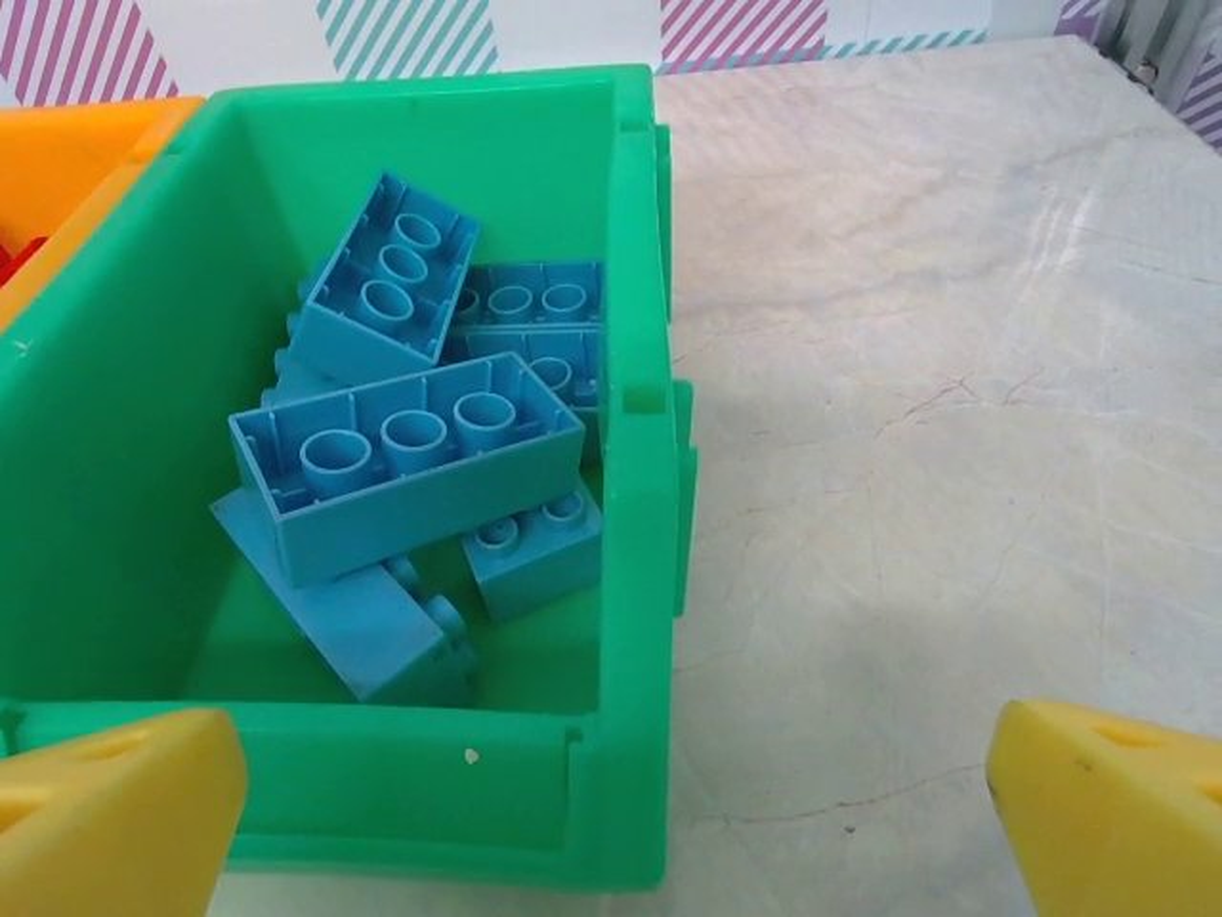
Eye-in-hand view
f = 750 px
Suppose two copies of the blue legos slid sideways at the same speed in opposite directions. Which way, right or left, is the one that exits the photo first going? Answer in JSON.
Answer: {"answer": "left"}
Suppose the arm on whichever side of the frame is closer handles the blue legos. Is that the left-side arm? Answer in JSON.
Answer: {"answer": "yes"}
